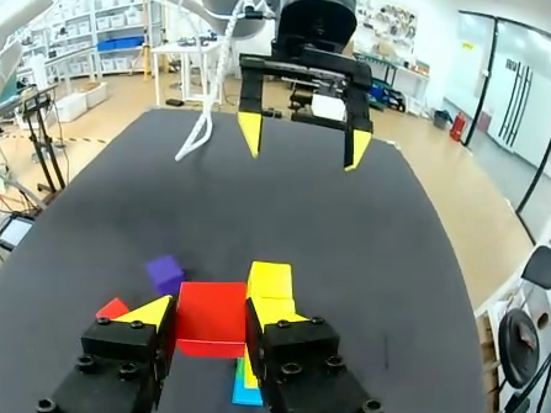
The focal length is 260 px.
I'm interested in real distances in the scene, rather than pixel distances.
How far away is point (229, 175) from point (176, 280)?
0.725 ft

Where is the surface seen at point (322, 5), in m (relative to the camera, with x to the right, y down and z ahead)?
(0.047, -0.156, 0.159)

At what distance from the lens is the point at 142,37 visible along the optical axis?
3081mm

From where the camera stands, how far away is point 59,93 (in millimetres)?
2374

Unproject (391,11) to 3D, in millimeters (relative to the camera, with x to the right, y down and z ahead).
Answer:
(1997, -2915, 2901)

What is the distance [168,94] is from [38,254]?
3007 millimetres

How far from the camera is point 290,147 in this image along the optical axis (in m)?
0.525

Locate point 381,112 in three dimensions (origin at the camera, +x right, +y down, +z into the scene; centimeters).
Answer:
(155.9, -129.2, 333.2)

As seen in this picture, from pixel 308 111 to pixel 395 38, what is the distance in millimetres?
2353

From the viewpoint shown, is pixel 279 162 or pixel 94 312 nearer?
pixel 94 312

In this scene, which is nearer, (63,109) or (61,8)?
(63,109)

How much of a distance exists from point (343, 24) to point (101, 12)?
4.777m

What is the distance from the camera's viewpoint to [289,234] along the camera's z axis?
34.6 centimetres

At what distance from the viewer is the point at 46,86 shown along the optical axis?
81.1 cm

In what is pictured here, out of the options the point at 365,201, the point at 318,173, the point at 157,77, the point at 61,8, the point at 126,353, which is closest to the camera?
the point at 126,353

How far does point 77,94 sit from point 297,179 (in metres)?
3.036

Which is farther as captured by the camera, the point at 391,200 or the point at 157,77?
the point at 157,77

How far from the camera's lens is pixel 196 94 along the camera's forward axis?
2674mm

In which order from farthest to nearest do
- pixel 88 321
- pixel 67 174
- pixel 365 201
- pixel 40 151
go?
pixel 67 174 → pixel 40 151 → pixel 365 201 → pixel 88 321

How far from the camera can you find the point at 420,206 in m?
0.452

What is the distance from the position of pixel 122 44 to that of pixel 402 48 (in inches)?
176.56

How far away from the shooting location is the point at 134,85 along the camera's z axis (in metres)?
2.980

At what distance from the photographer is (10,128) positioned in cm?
185.8
